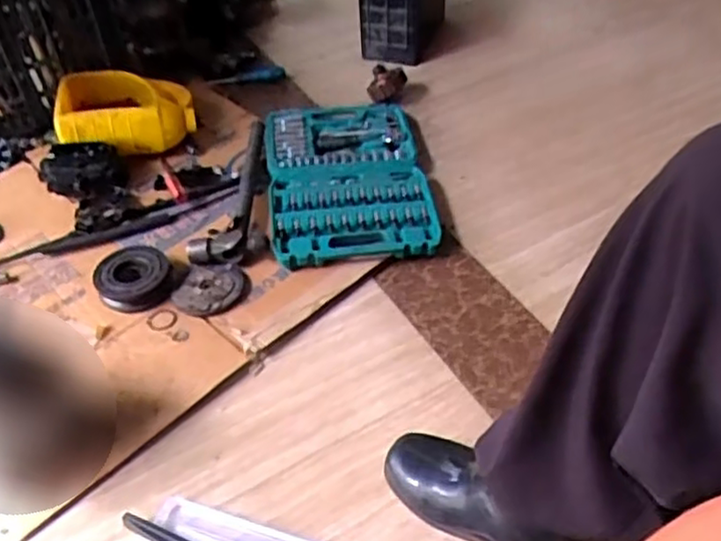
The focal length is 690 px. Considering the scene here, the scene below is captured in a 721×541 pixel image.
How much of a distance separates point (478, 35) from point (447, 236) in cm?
88.7

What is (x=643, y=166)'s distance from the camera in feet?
4.137

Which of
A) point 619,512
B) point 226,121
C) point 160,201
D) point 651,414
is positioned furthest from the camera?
point 226,121

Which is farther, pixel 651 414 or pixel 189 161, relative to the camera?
pixel 189 161

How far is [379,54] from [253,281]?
647 mm

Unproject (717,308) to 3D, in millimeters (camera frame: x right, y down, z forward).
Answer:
(195, 21, 377)

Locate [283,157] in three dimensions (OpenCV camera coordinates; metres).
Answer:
(-0.129, -0.191, 1.170)

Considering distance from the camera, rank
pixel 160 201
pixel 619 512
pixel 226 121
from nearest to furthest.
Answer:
1. pixel 619 512
2. pixel 160 201
3. pixel 226 121

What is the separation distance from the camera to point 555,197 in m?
1.193

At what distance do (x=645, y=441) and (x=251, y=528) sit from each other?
46.4 centimetres

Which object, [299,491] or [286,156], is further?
[286,156]

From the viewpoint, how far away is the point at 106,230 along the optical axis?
1.071 meters

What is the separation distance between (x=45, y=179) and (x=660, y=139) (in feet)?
3.565

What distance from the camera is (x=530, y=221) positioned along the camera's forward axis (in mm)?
1119

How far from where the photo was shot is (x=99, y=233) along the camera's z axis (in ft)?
3.508

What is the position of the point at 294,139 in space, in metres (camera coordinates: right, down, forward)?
(-0.112, -0.223, 1.187)

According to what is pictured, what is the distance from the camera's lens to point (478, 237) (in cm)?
106.4

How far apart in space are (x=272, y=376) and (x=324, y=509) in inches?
7.61

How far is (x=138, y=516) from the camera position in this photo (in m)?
0.764

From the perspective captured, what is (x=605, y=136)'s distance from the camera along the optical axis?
4.307 ft

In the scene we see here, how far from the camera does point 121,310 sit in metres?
0.966

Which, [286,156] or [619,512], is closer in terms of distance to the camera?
[619,512]

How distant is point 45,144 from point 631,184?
1.028 meters
